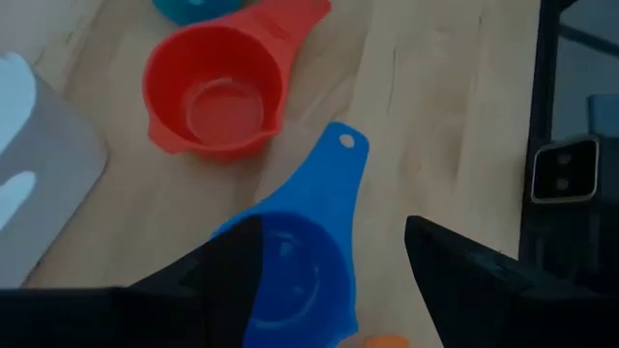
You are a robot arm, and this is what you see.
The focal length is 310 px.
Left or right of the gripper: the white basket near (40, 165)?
left
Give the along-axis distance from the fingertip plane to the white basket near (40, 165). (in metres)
about 0.031 m
